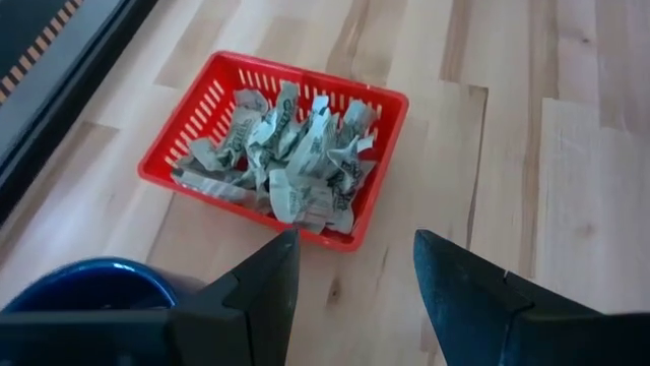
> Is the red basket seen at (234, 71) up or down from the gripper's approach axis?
up
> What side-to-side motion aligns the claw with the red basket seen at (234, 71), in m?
left: 0.084 meters
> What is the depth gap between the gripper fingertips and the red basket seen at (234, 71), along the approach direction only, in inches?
roughly 6.8 inches
